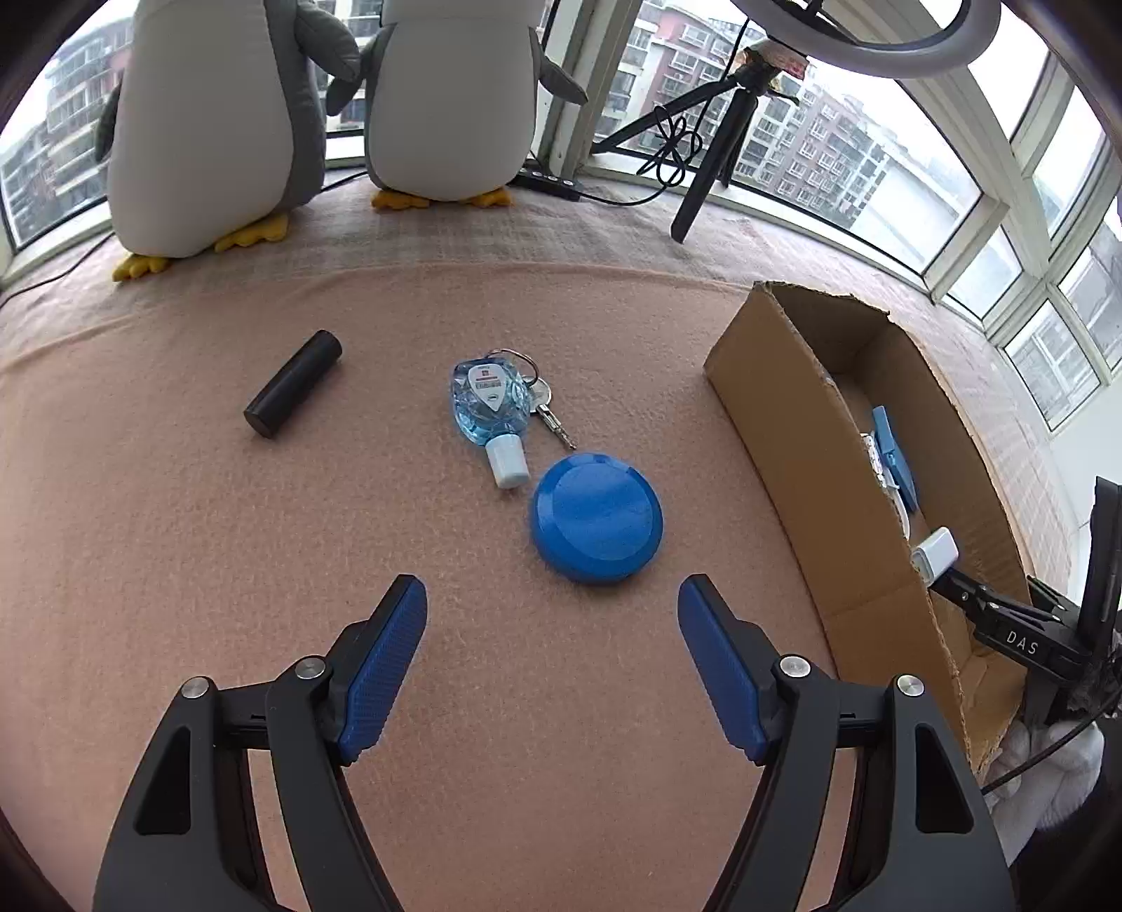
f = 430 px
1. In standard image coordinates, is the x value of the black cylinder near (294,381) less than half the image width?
yes
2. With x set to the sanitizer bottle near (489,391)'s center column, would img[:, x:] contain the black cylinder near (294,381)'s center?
no
